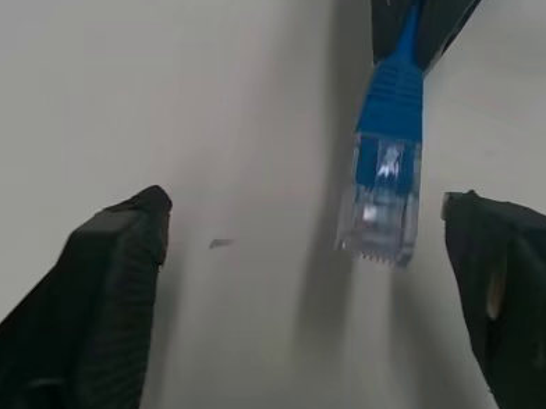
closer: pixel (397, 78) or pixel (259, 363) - Pixel (397, 78).
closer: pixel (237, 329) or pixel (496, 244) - Pixel (496, 244).
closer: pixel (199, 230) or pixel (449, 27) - Pixel (449, 27).
